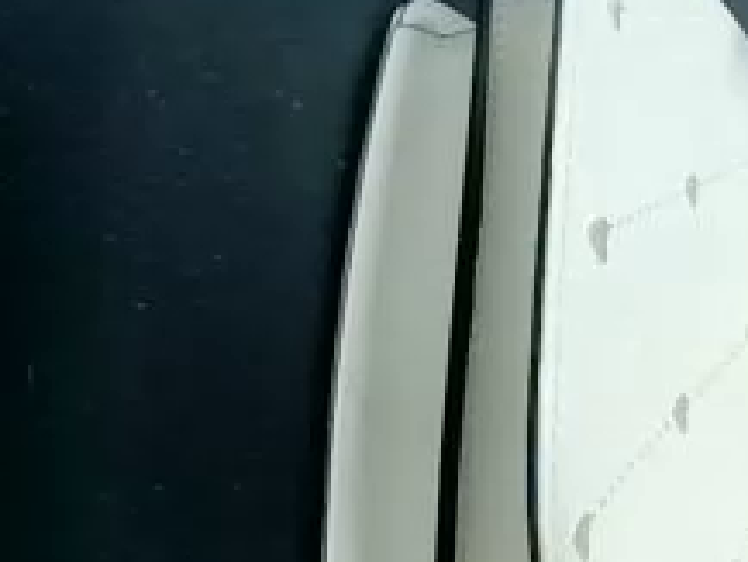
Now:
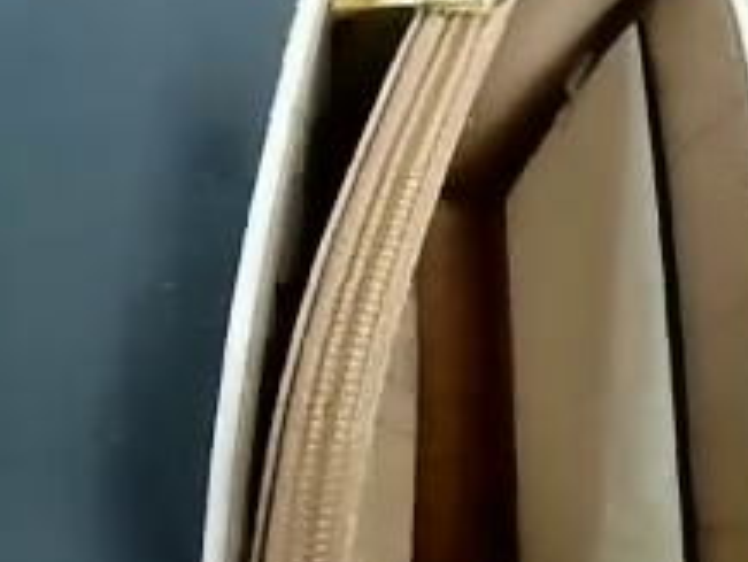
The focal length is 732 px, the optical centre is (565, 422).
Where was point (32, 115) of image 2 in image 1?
out of view
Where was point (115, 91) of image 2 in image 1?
out of view
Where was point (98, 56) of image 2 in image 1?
out of view
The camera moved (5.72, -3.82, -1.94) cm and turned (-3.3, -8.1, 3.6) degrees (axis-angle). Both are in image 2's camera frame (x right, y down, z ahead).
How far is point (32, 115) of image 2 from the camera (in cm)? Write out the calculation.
In image 1: out of view, so can't triangulate
Depth by eye ≈ 13.9 cm
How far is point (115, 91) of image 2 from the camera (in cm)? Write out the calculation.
In image 1: out of view, so can't triangulate
Depth by eye ≈ 15.2 cm
